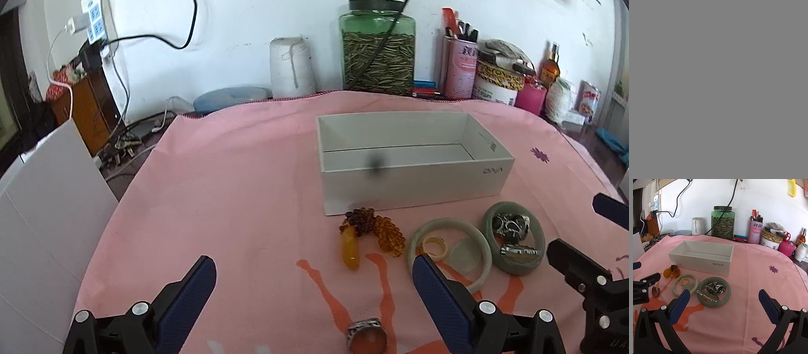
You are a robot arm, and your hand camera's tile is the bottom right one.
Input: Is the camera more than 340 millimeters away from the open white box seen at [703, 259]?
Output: no
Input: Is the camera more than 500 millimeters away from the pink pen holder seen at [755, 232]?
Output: no
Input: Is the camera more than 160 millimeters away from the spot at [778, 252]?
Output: yes
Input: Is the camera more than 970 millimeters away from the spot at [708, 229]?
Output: no
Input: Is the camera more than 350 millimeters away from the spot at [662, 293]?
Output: no
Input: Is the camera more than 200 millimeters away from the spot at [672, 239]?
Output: yes
